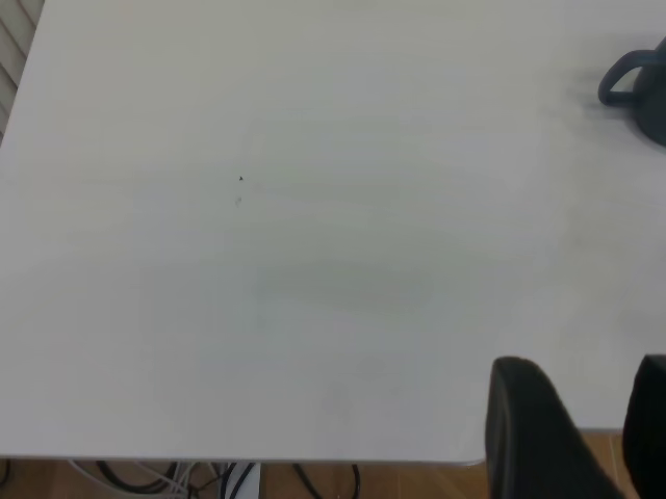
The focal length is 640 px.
### Which of the spot at pixel x=278, y=81 and the spot at pixel x=411, y=410 is at the greater distance from the camera?
A: the spot at pixel x=411, y=410
B: the spot at pixel x=278, y=81
B

### Is it the spot at pixel x=25, y=429 or the spot at pixel x=72, y=184 that's farther from the camera?
A: the spot at pixel x=25, y=429
B: the spot at pixel x=72, y=184
B

### Check: the spot at pixel x=328, y=381 nearer than 90 cm to camera?
A: No
B: Yes
B

### How distant is the spot at pixel x=72, y=184 from the spot at pixel x=25, y=429?
A: 21.1 cm
B: 14.0 cm
C: 9.3 cm
A

### How long would a straight line from the spot at pixel x=328, y=381 to the spot at pixel x=278, y=81 be?
A: 63.3 cm
B: 29.6 cm
C: 13.8 cm
B

### Find the distance between the spot at pixel x=197, y=439 and the camera.
A: 45.6 cm
B: 21.2 cm
C: 210.6 cm
D: 98.0 cm
A

### Next, the distance between the spot at pixel x=75, y=426 and the spot at pixel x=411, y=410.
A: 47.2 cm
B: 24.2 cm
C: 12.4 cm
B

